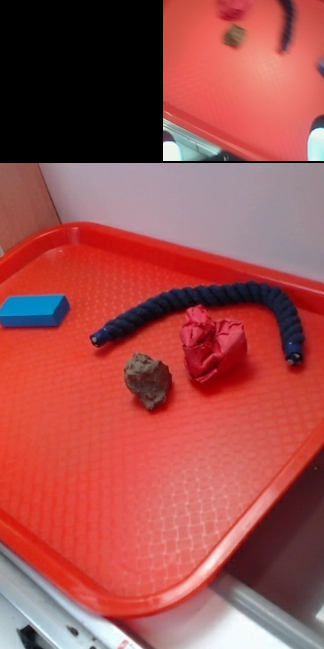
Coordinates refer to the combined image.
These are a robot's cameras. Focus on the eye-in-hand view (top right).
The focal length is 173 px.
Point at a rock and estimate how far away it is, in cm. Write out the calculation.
Position in the image: (234, 35)
Endpoints: (229, 45), (238, 26)
Size in the image = sqrt((238 - 229)^2 + (45 - 26)^2) = 21 px
Physical size: about 3.2 cm
Distance = focal length * physical size / size in the image = 173 * 3.2 / 21 = 26.4 cm
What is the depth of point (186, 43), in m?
0.254
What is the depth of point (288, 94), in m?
0.267
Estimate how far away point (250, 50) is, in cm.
26.5
